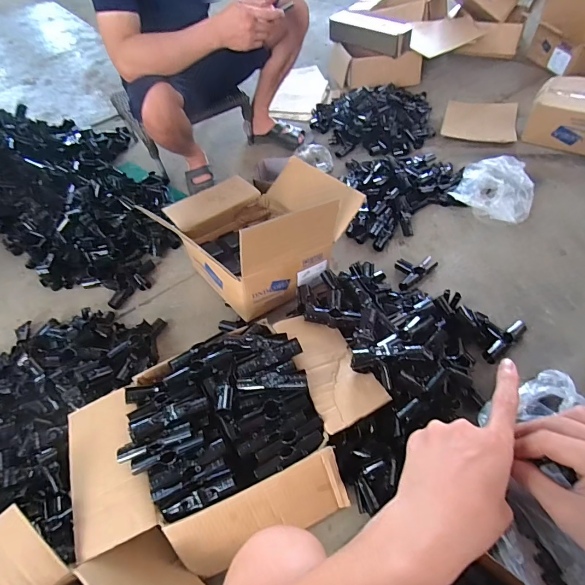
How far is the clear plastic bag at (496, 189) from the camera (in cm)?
114.4
